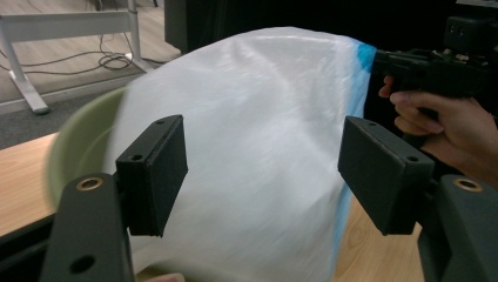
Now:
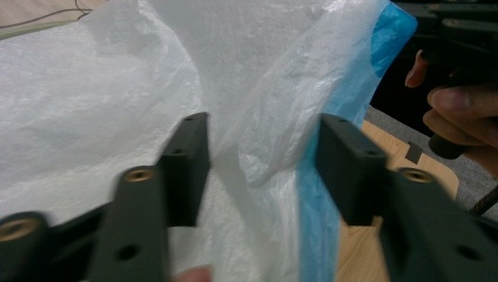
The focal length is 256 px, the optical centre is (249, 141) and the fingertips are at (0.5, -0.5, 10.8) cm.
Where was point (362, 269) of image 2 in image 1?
[360, 276]
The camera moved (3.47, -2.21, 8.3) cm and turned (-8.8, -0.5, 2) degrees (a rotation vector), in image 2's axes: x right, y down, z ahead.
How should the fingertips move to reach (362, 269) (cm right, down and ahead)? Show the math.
Same point in image 1: (360, 276)
Lens distortion: small
With the camera's turn undone = (360, 276) rotated by (8.8, 0.5, -2) degrees = (359, 226)
Disparity in y = 226 - 269 = -43 px
Pixels from centre = 226 - 141 = 85 px
Depth = (focal length × move down - pixels from centre × move ahead) / disparity = (256 × (-2.21) - 85 × 8.3) / (-43) = (-565.76 - 705.5) / (-43) = -1271.26 / (-43) = 29.6 cm
Right of the camera ≈ 13.2 cm
Down from the camera ≈ 15.1 cm
From the fingertips = (right, down, depth) - fingertips = (13.2, 15.1, 29.6) - (0.5, -0.5, 10.8) = (12.7, 15.6, 18.8) cm
Between the fingers? no
